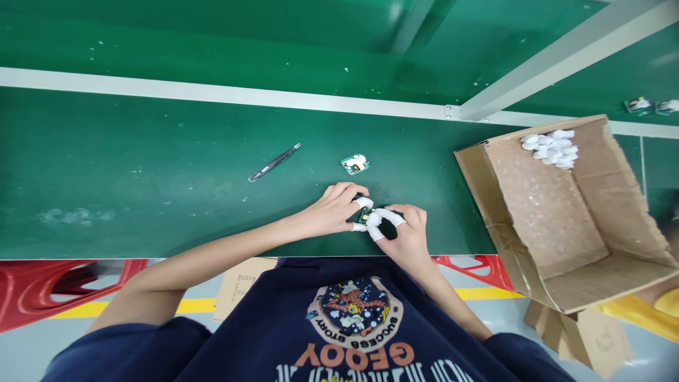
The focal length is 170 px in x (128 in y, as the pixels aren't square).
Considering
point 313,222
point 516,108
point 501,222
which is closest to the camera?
point 313,222

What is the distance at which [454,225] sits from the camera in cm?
33.1

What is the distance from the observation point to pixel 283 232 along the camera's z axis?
248 mm

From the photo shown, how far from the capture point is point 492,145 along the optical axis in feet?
1.131

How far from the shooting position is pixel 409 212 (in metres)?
0.259

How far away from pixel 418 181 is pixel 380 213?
0.120m

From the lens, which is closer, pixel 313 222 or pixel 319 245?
pixel 313 222

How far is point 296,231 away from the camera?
24.7 centimetres

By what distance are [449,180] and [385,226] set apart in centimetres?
17.8

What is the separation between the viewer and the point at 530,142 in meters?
0.344

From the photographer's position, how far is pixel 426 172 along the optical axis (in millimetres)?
327

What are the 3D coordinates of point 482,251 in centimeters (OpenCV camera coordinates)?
(28.3, 15.7, 33.5)

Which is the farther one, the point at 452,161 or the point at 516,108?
the point at 516,108

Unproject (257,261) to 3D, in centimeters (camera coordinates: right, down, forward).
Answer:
(-43.5, 46.7, 84.9)

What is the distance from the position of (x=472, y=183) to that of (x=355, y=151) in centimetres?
24.1

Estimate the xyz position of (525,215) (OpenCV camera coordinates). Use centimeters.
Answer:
(38.7, 6.6, 35.1)

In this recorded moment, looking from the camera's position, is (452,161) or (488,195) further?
(452,161)

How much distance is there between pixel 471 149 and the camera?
0.293 metres

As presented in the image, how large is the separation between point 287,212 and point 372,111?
0.302 meters

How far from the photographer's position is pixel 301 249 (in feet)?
0.956

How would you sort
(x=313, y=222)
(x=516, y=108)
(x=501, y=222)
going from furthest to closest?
(x=516, y=108) → (x=501, y=222) → (x=313, y=222)

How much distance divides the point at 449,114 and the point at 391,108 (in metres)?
0.123

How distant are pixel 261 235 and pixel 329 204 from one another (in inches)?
4.59
